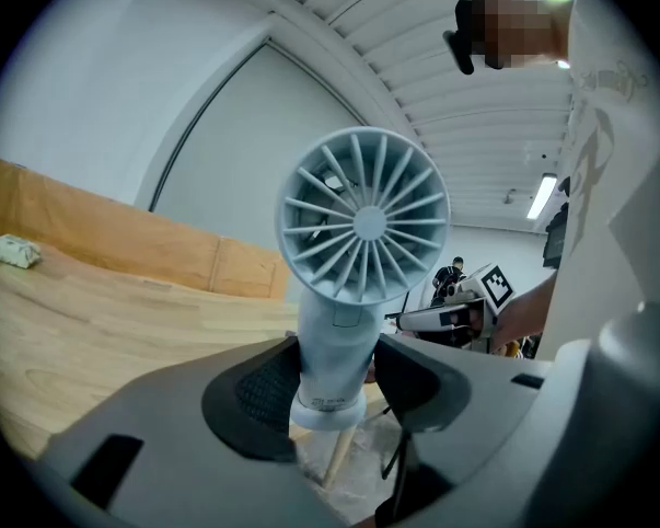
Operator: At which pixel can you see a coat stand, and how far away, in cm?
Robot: I can't tell, because I don't see any coat stand.
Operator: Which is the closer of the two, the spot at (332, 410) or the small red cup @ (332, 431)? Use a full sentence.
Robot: There isn't a small red cup in this view.
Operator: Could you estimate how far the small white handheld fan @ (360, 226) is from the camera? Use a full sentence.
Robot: The distance from the camera to the small white handheld fan @ (360, 226) comes out to 5.9 cm.
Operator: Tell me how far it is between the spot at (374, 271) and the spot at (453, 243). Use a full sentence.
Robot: The distance separating the spot at (374, 271) and the spot at (453, 243) is roughly 434.5 cm.
